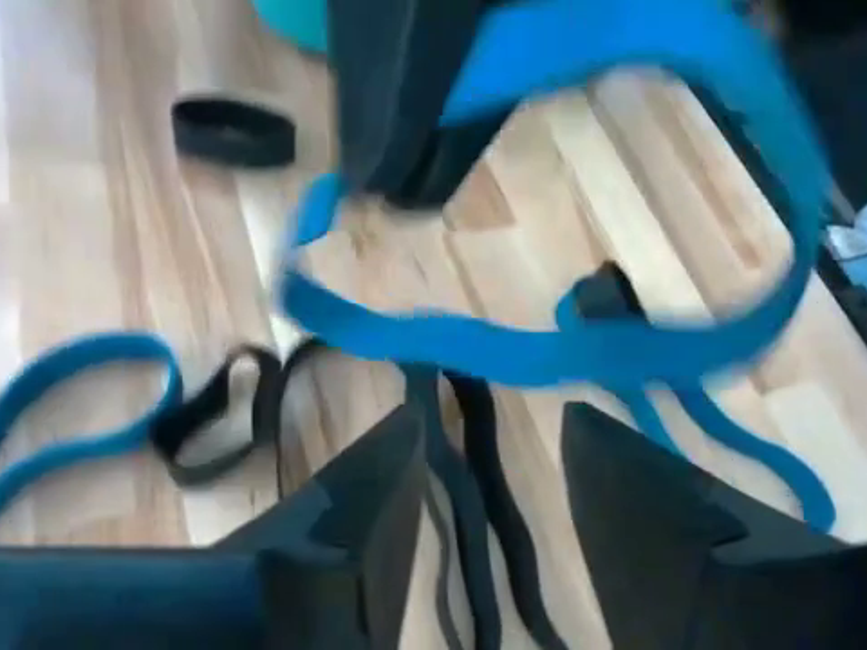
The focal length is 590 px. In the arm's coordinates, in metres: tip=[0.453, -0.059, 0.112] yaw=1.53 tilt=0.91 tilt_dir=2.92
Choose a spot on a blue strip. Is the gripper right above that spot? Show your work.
Blue strip: pixel (87, 352)
Where the gripper would land: (398, 552)
Error right in the picture ≈ -0.118 m
Error up in the picture ≈ 0.059 m
Picture right, in the arm's axes = (cos(yaw), sin(yaw)) = (cos(1.53), sin(1.53)) = (0.041, 0.999)
Picture up, in the arm's axes = (-sin(yaw), cos(yaw)) = (-0.999, 0.041)
Move = error right × picture right + error up × picture up = -0.118 × (0.041, 0.999) + 0.059 × (-0.999, 0.041) = (-0.064, -0.115) m
Target = tip + move = (0.453, -0.059) + (-0.064, -0.115) = (0.389, -0.174) m
Distance to move = √((-0.064)² + (-0.115)²) = 0.132 m
Lined up (within 0.02 m)? 0.132 ≥ 0.02, so no
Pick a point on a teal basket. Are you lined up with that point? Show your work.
Teal basket: pixel (295, 29)
Where the gripper would land: (398, 552)
Error right in the picture ≈ -0.070 m
Error up in the picture ≈ 0.252 m
Picture right, in the arm's axes = (cos(yaw), sin(yaw)) = (cos(1.53), sin(1.53)) = (0.041, 0.999)
Picture up, in the arm's axes = (-sin(yaw), cos(yaw)) = (-0.999, 0.041)
Move = error right × picture right + error up × picture up = -0.070 × (0.041, 0.999) + 0.252 × (-0.999, 0.041) = (-0.255, -0.060) m
Target = tip + move = (0.453, -0.059) + (-0.255, -0.060) = (0.198, -0.119) m
Distance to move = √((-0.255)² + (-0.060)²) = 0.262 m
Lined up (within 0.02 m)? 0.262 ≥ 0.02, so no
